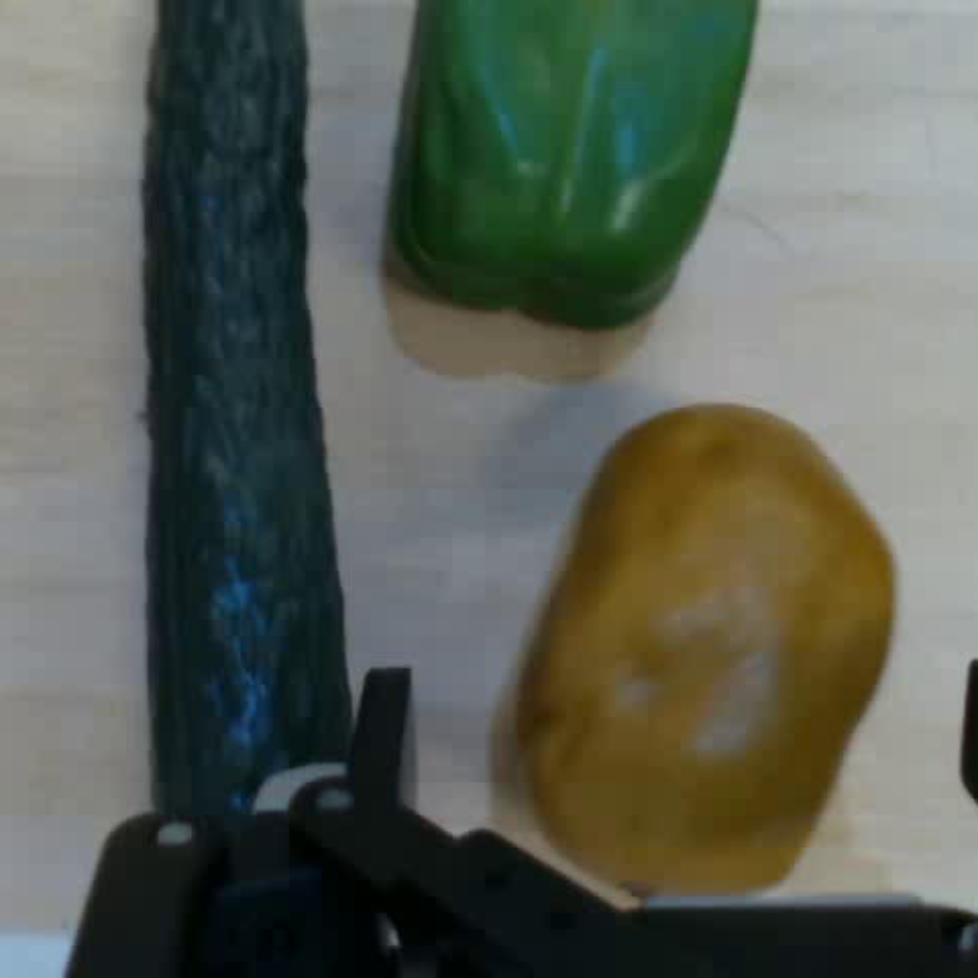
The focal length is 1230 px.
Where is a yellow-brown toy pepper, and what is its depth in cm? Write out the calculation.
Position in the image: (708, 644)
Edges: (616, 884), (796, 425)
Size in pixels = sqrt((796 - 616)^2 + (884 - 425)^2) = 493 px
Real size ≈ 8.8 cm
Depth = focal length * real size / size in pixels = 1230 * 8.8 / 493 = 22.0 cm
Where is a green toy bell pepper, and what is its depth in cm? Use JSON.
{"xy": [569, 153], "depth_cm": 22.9}
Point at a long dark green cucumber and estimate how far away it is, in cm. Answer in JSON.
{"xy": [235, 408], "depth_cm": 23.9}
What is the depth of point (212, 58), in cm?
25.3
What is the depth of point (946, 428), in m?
0.272
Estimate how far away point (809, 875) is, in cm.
25.0
